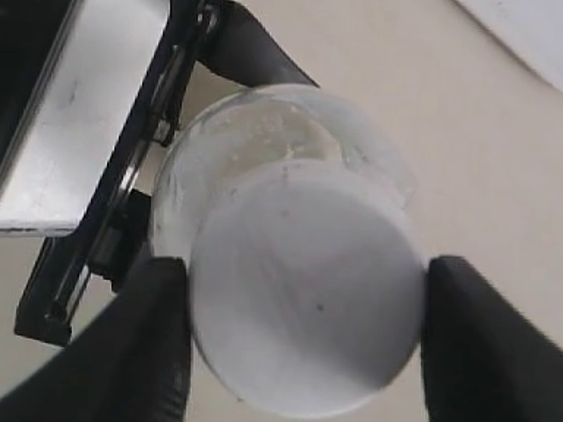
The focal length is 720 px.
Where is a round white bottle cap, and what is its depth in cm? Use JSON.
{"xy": [310, 267], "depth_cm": 11.9}
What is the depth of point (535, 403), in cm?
7.5
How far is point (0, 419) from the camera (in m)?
0.073
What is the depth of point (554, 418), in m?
0.072
